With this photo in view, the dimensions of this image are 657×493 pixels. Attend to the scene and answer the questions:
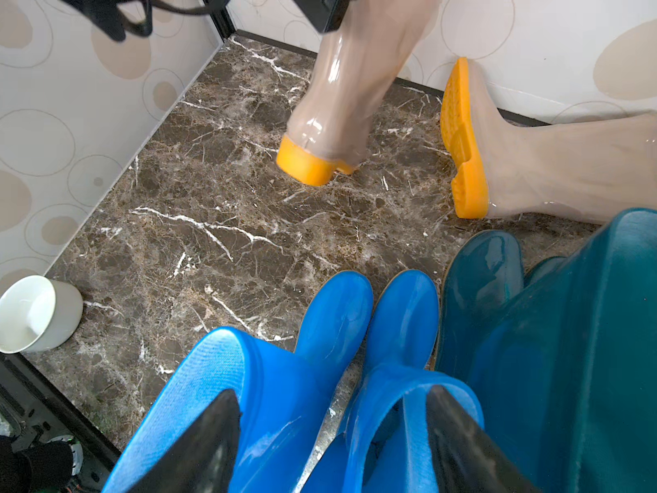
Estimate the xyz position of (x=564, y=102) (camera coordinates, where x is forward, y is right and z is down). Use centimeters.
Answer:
(43.9, 38.3, -21.7)

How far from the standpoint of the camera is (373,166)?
1.547 ft

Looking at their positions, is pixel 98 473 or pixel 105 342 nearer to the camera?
pixel 98 473

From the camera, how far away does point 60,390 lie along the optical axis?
1.405 feet

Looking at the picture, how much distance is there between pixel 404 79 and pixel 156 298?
58.8cm

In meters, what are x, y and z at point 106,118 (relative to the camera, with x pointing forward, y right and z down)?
(0.542, -0.433, -0.235)

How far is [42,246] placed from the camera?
534 mm

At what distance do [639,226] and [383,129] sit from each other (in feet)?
1.352

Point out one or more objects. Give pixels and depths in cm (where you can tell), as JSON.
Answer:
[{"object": "beige rain boot", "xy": [335, 107]}, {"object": "white bowl", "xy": [30, 314], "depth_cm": 46.3}]

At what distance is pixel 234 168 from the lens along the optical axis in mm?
512

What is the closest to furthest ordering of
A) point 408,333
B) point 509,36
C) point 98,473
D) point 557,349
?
point 557,349, point 408,333, point 98,473, point 509,36

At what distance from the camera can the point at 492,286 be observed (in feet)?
1.066

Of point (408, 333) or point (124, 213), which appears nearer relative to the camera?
point (408, 333)

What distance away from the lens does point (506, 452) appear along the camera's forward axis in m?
0.145

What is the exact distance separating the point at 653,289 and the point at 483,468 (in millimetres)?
129

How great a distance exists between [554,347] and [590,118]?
495 millimetres

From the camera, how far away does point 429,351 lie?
0.337 metres

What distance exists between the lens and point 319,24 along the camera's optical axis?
0.546ft
